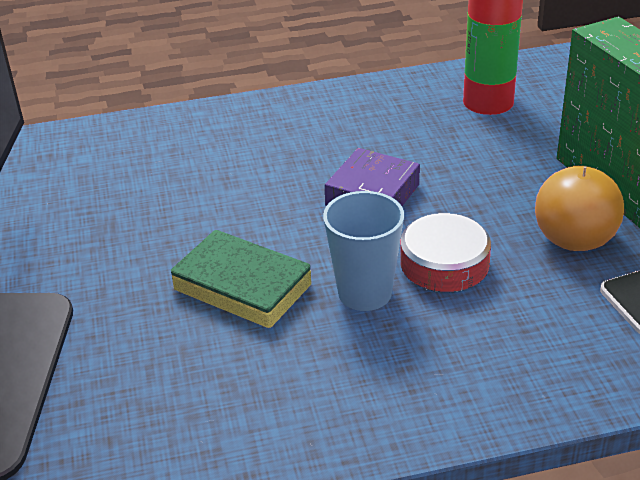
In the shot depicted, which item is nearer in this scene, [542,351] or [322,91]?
[542,351]

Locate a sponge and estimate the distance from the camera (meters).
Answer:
(242, 278), 0.951 meters

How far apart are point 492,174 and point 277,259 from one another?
280 millimetres

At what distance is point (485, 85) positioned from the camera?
1.181 meters

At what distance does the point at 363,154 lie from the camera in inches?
43.25

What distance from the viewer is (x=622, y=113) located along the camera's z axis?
3.266ft

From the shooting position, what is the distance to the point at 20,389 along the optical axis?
872 millimetres

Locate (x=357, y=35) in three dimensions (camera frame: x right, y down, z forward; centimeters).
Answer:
(11.9, -64.9, 326.2)

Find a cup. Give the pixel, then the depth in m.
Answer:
(367,256), 0.896 m

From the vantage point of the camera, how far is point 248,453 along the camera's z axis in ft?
2.691

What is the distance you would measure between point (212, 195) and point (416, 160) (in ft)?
0.748

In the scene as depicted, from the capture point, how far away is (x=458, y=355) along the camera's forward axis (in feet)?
2.942

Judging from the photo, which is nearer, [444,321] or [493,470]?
[493,470]

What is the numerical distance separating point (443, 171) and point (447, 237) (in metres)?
0.164

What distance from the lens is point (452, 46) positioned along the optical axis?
318.0cm

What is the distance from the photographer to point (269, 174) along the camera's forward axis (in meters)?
1.126

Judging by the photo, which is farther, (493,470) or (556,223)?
(556,223)

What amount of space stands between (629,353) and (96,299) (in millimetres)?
489

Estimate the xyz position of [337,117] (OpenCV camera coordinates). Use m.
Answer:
(0.021, -0.144, 1.213)
